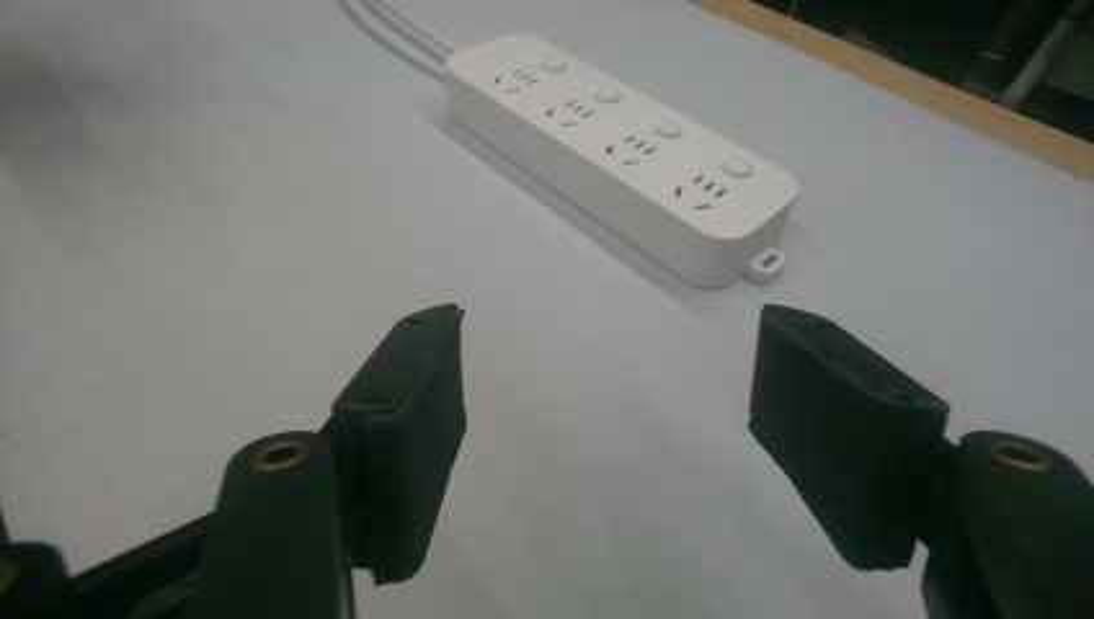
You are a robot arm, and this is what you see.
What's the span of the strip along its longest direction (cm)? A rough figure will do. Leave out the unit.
20
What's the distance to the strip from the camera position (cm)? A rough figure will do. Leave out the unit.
27
